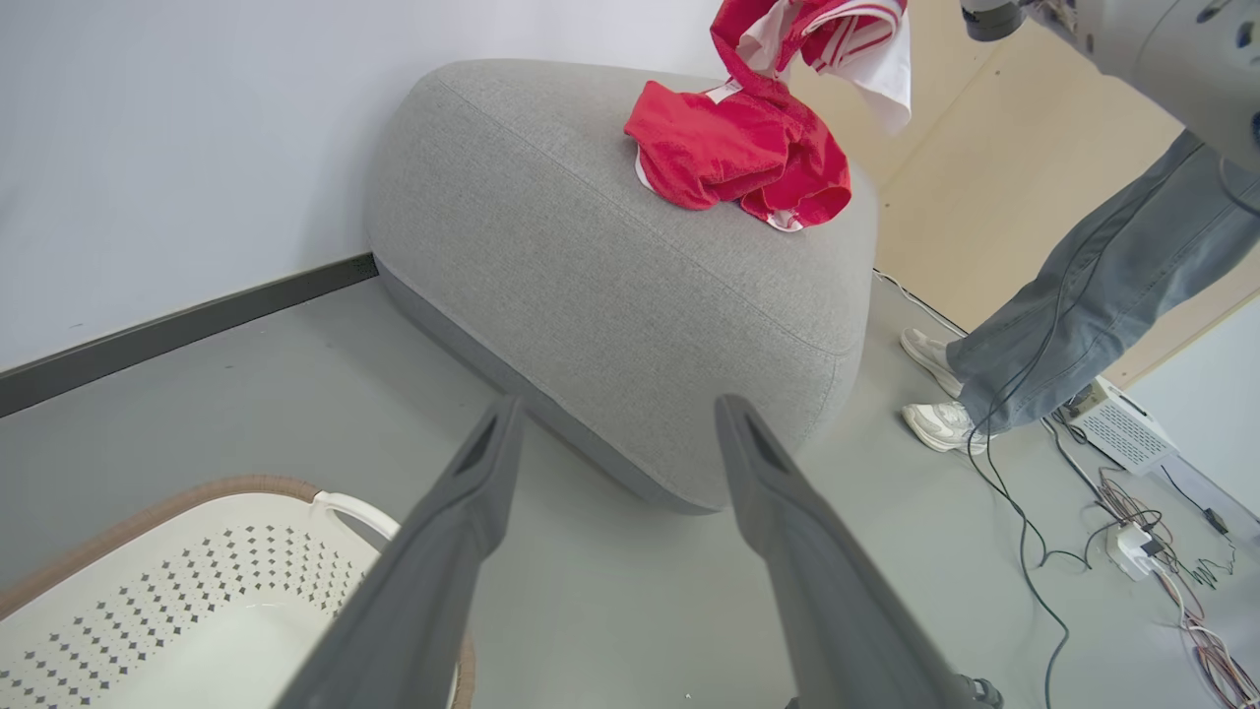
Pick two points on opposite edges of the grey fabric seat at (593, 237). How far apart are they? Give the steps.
Physical size ~ 51.1 cm
Edges: (394, 116), (848, 392)
Size in pixels = sqrt((848 - 394)**2 + (392 - 116)**2) = 531 px
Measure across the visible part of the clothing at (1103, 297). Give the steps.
Physical size ~ 23.5 cm
Edges: (1058, 244), (1138, 338)
Size in pixels = sqrt((1138 - 1058)**2 + (338 - 244)**2) = 123 px
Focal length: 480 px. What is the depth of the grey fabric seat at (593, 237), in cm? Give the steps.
Distance = focal length * physical size / size in pixels = 480 * 51.1 / 531 = 46.2 cm
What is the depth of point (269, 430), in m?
0.453
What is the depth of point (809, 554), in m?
0.068
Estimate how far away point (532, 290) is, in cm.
45.8
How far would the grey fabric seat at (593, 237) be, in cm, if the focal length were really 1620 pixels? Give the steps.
Distance = focal length * physical size / size in pixels = 1620 * 51.1 / 531 = 155.9 cm
